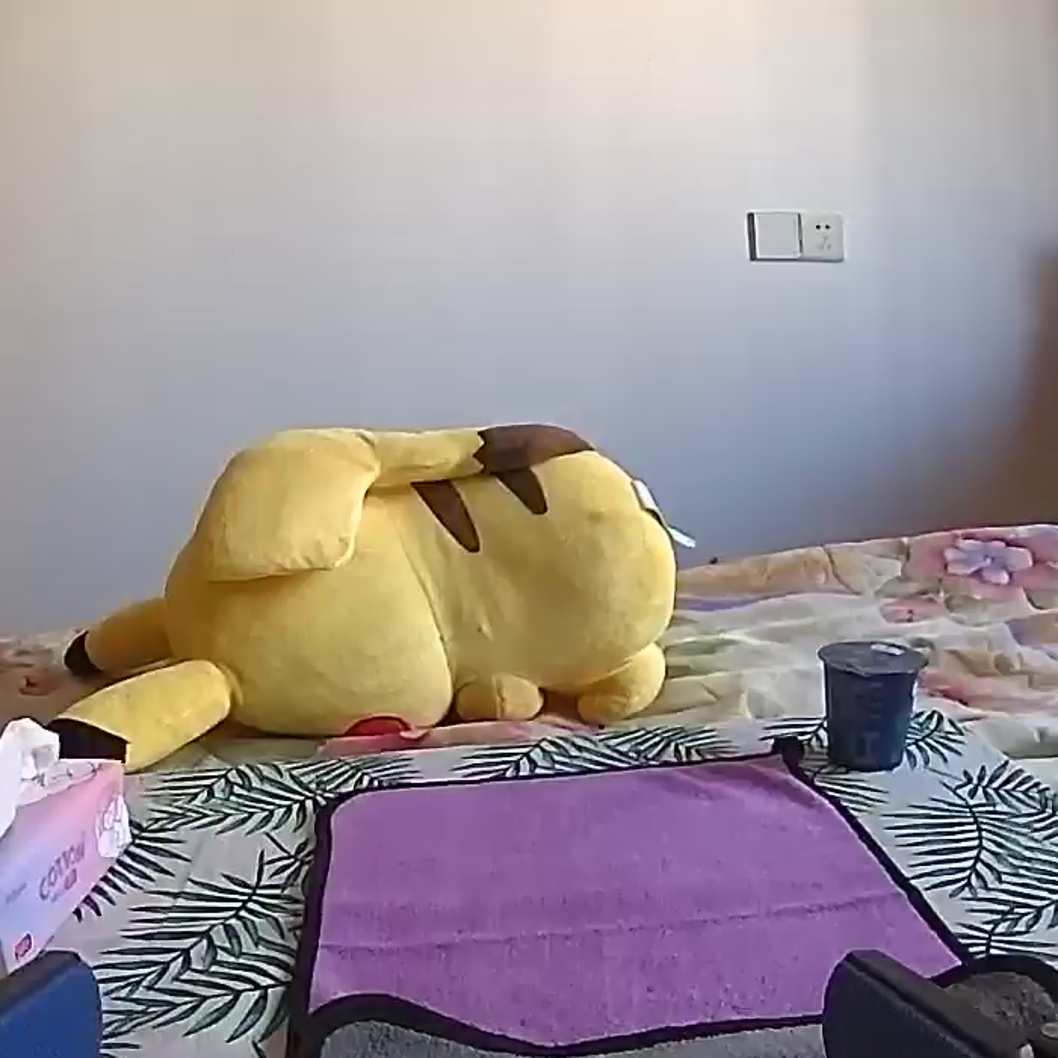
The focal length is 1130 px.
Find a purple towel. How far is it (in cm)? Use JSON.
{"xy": [573, 952], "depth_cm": 47.9}
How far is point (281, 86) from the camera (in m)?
1.60
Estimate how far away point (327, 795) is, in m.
0.67
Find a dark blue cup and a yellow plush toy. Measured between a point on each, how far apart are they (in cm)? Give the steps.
Dark blue cup: pixel (866, 680), depth ≈ 64.2 cm
Yellow plush toy: pixel (413, 578), depth ≈ 81.1 cm
Difference in the image plane ≈ 28.8 cm
Depth difference = 81.1 - 64.2 = 16.9 cm
Distance = √(difference in the image plane² + depth difference²) = √(28.8² + 16.9²) = 33.4 cm
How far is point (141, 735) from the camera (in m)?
0.72
